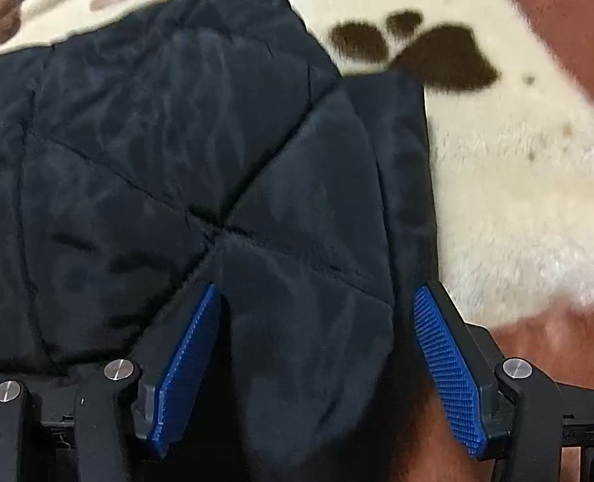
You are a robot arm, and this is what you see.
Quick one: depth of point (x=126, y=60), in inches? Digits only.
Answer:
6.4
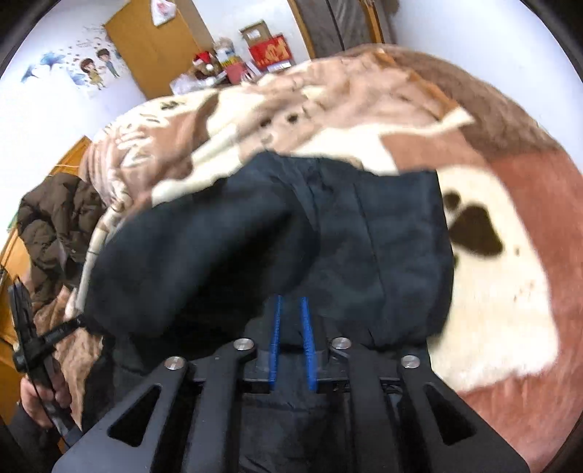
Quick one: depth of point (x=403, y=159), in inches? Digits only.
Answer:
10.9
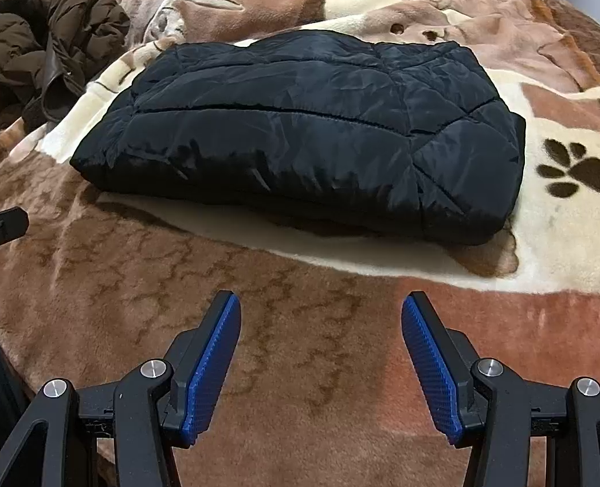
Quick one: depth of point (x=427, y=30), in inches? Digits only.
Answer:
22.8
